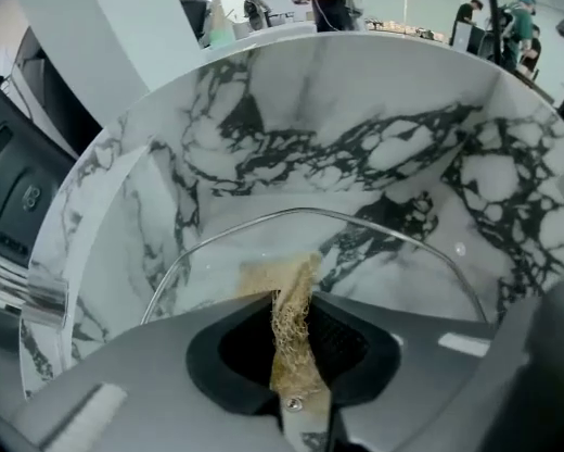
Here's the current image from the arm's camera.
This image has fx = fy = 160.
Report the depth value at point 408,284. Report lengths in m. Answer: 0.137
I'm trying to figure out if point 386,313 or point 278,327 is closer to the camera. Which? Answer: point 386,313
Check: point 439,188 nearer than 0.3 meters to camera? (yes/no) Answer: yes
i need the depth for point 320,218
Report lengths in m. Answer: 0.192
